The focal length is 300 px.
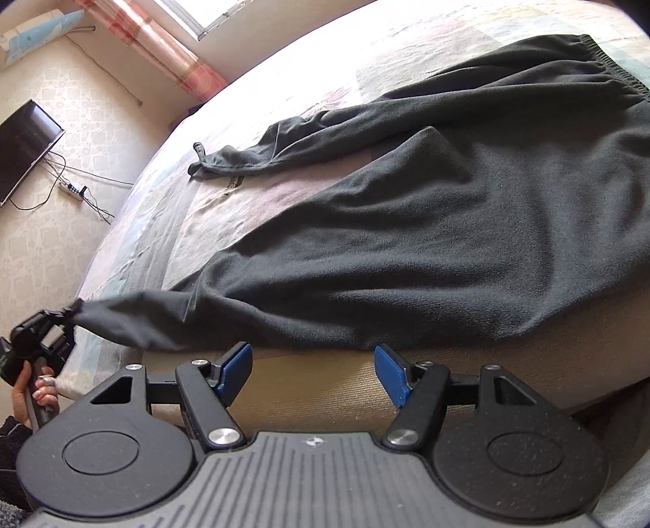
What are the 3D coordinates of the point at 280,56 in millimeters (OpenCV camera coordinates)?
(-144, -936, 1012)

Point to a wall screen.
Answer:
[24,150]

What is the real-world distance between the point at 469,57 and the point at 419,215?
0.972ft

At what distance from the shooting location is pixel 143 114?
2074 millimetres

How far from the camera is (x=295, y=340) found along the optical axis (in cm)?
22.1

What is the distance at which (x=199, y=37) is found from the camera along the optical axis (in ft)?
6.09

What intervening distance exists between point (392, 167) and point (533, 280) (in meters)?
0.15

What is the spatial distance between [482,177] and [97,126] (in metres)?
2.58

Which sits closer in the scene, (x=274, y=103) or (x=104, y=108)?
(x=274, y=103)

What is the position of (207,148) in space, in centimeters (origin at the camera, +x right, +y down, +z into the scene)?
(-27.9, -33.7, 69.5)

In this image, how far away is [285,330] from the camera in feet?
0.74

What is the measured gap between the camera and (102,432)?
49mm

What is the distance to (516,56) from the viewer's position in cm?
20.6

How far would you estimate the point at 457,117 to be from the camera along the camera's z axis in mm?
221

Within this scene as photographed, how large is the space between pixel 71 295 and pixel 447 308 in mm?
1927

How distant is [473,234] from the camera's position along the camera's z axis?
0.18m

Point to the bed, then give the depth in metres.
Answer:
[211,228], 0.413 metres

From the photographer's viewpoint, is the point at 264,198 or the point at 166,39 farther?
the point at 166,39

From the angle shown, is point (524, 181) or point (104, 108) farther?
point (104, 108)
